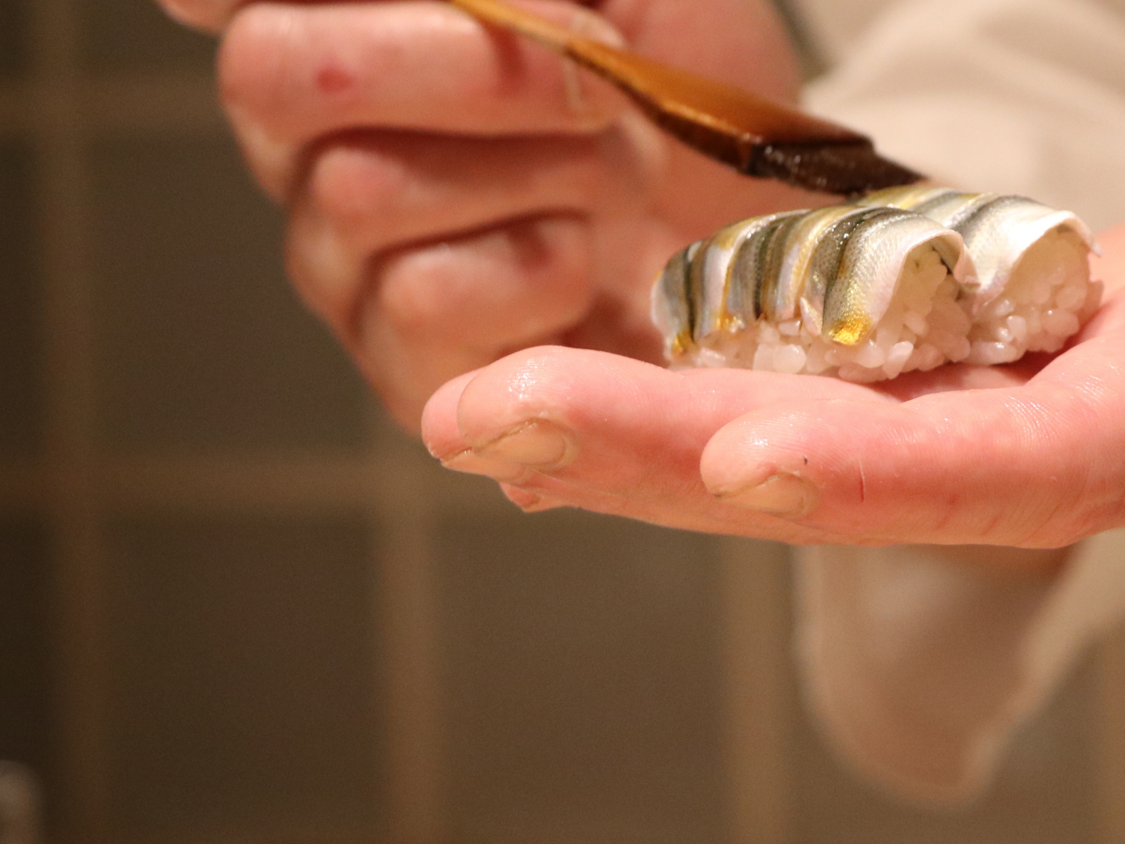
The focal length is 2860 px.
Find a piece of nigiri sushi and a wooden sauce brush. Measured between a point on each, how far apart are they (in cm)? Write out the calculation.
Piece of nigiri sushi: pixel (818, 296), depth ~ 42.5 cm
Wooden sauce brush: pixel (634, 75), depth ~ 47.9 cm
Gap across the image ~ 4.9 cm
Depth gap = 47.9 - 42.5 = 5.4 cm
Total distance = sqrt(gap across the image**2 + depth gap**2) = sqrt(4.9**2 + 5.4**2) = 7.3 cm
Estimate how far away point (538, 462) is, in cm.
36.2
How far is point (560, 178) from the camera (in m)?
0.509
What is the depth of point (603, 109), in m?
0.503
